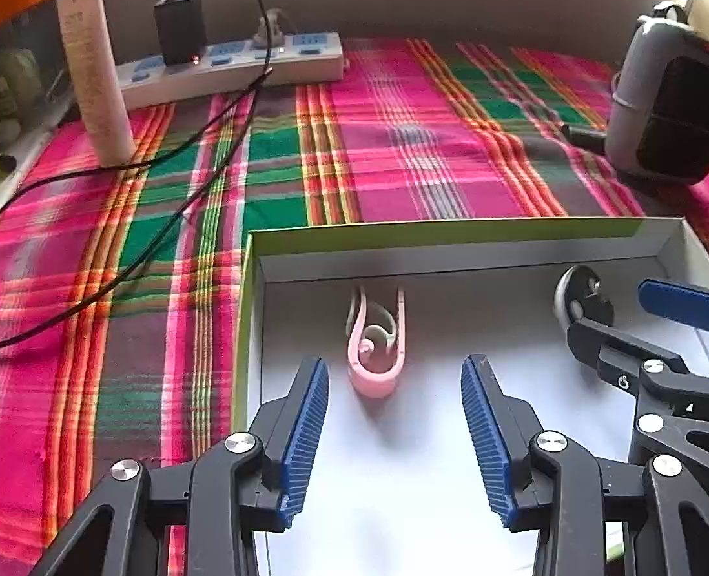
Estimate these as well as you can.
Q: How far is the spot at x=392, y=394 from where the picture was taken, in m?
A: The spot at x=392, y=394 sits about 0.156 metres away.
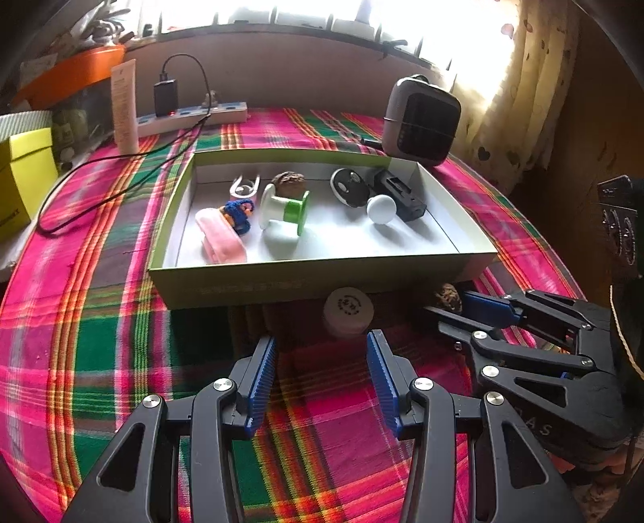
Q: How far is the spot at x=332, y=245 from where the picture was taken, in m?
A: The spot at x=332, y=245 sits about 0.183 metres away.
